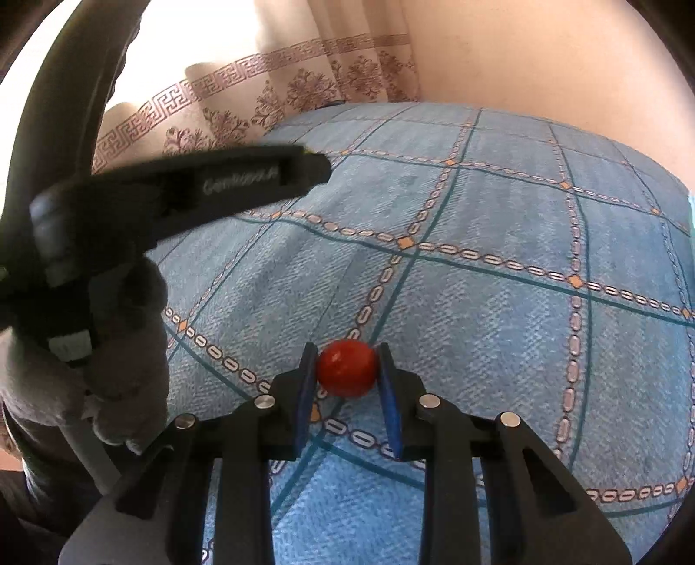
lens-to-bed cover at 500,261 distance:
154 millimetres
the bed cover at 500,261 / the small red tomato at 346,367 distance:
123 millimetres
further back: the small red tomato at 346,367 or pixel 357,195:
pixel 357,195
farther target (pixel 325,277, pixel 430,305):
pixel 325,277
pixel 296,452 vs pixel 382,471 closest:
pixel 296,452
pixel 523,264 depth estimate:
147 millimetres
